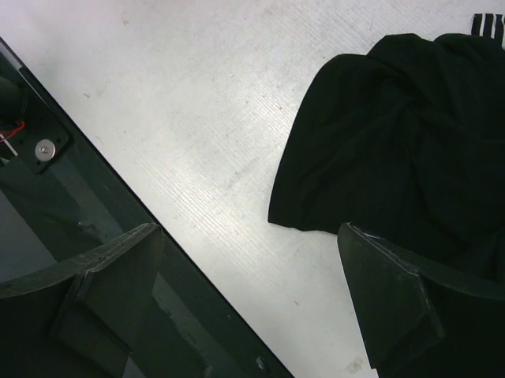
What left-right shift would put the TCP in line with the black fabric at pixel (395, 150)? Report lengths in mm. From here, 147 millimeters to the right.
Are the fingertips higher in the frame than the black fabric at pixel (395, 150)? No.
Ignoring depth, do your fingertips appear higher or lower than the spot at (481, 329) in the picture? The fingertips are higher in the picture.
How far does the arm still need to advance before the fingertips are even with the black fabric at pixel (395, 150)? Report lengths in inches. That'd be 5.7 inches.
